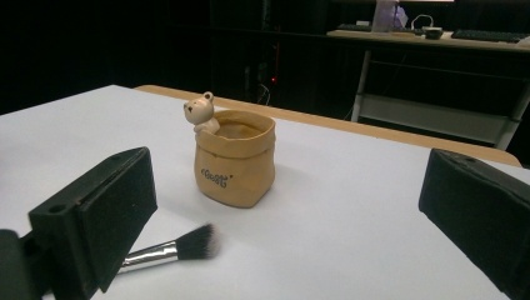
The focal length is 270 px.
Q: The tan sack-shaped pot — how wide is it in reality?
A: About 76 millimetres
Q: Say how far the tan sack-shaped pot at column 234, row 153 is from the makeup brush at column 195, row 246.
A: About 82 millimetres
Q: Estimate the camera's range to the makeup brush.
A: About 211 millimetres
